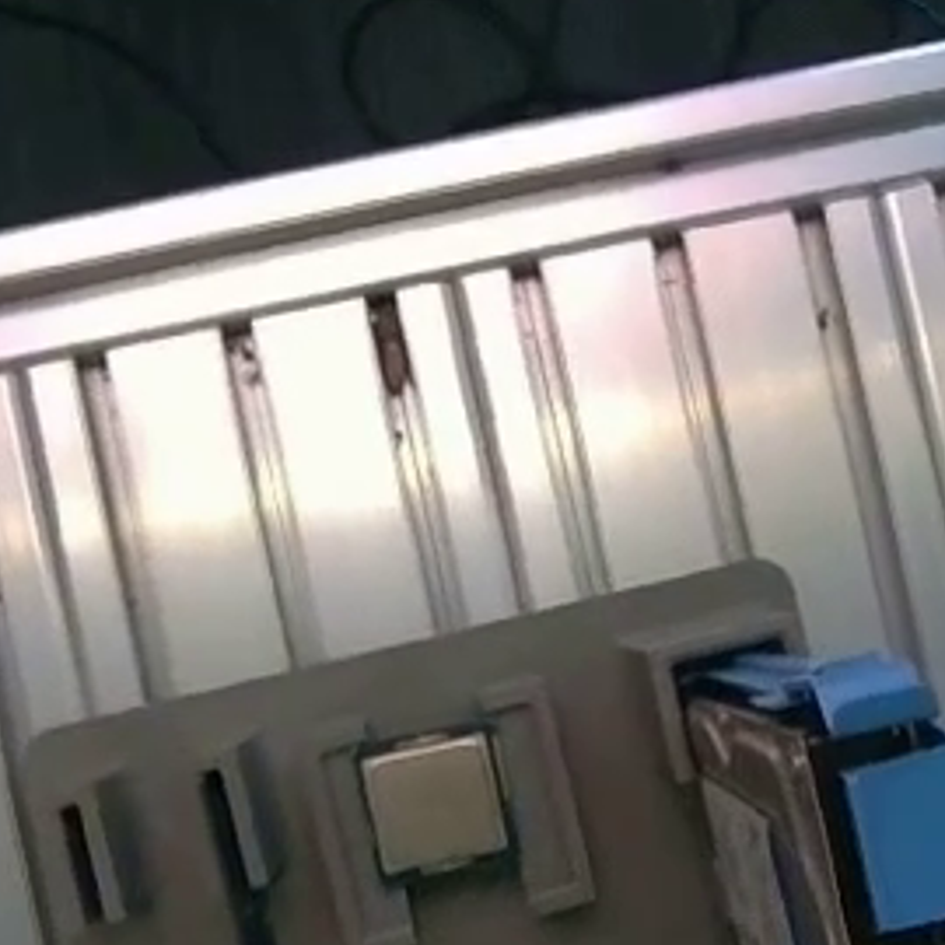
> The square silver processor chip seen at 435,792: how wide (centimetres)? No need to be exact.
approximately 3 cm
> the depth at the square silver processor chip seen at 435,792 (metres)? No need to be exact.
approximately 0.35 m
